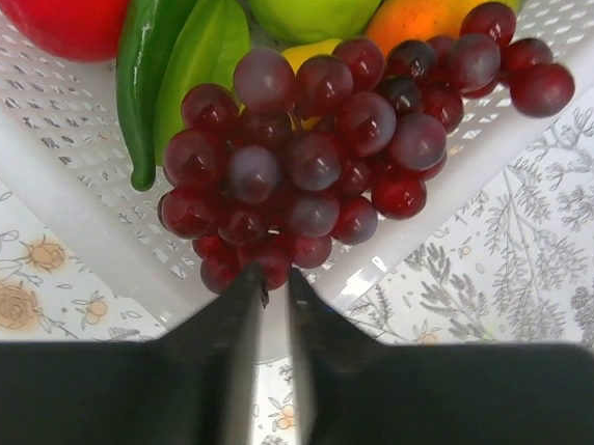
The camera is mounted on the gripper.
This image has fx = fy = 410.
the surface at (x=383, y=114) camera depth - 13.5 cm
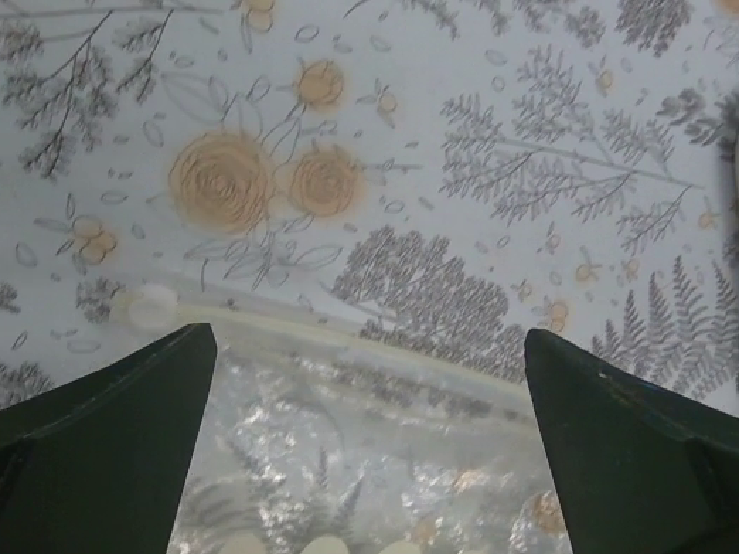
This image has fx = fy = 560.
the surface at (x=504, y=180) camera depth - 26.2 cm
